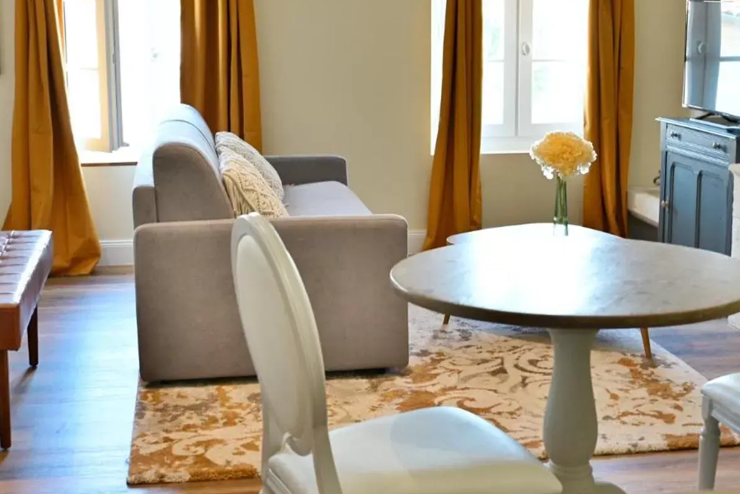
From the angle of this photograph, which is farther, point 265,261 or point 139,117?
point 139,117

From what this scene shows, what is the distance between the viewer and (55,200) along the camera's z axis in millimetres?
6497

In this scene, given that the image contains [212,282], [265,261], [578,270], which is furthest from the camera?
[212,282]

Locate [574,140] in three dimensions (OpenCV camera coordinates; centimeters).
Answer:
(71, -37, 427)

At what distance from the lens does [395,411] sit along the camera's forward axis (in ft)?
13.2

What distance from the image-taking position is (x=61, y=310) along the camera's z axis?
223 inches

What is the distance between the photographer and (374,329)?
14.5ft

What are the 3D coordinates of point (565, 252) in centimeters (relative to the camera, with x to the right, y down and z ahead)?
(46, 1, 292)

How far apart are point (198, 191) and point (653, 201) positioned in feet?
10.1

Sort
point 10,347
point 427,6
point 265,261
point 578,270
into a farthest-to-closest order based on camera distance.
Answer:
point 427,6, point 10,347, point 578,270, point 265,261

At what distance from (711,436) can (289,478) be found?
1049 mm

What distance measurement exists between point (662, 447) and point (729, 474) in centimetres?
26

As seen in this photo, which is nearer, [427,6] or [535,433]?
[535,433]

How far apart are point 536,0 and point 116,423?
391cm

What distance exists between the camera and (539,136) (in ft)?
23.0

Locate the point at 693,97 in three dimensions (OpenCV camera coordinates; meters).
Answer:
(1.62, -0.75, 6.17)

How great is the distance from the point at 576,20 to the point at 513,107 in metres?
0.61

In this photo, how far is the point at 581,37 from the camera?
22.9ft

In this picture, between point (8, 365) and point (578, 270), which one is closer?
point (578, 270)

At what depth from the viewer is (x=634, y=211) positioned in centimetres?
679

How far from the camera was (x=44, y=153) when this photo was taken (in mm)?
6367

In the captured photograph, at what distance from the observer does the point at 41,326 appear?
17.6ft

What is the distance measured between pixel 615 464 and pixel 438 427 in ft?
4.23
